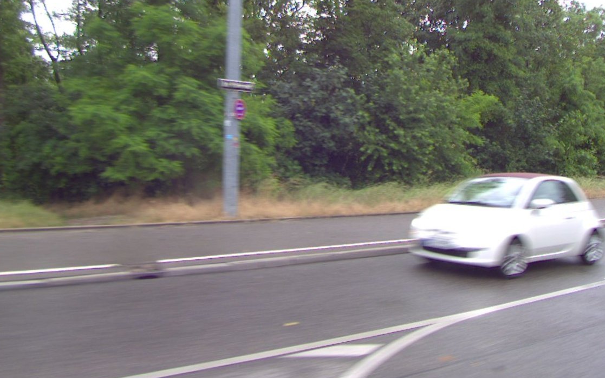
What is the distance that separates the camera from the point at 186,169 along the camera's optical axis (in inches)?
625

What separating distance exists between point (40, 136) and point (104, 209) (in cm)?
425

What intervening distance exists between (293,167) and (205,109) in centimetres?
591

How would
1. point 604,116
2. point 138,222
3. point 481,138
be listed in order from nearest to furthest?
point 138,222, point 481,138, point 604,116

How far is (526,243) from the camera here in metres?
8.07

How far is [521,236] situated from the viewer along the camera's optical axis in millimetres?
8099

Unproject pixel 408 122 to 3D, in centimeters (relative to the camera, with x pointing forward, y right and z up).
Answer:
(2101, 415, 254)

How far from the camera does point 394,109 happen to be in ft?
68.2

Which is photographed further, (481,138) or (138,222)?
(481,138)

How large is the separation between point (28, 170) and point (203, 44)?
25.7 feet

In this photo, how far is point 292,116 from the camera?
67.4 feet

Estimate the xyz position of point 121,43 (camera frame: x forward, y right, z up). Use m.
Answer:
(13.68, -4.76, 3.67)

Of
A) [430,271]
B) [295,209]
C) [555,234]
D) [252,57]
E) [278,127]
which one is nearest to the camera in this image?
[430,271]

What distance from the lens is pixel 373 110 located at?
68.4ft

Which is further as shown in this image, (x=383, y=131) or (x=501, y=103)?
(x=501, y=103)

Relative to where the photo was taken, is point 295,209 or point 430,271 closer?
point 430,271

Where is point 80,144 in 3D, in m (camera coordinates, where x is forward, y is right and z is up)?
(13.72, -5.81, 1.12)

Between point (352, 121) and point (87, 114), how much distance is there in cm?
1052

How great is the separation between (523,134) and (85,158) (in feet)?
72.1

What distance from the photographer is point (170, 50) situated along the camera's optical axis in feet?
43.3

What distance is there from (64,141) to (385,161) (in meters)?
11.8

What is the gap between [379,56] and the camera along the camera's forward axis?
2427 cm

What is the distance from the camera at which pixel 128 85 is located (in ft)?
46.3
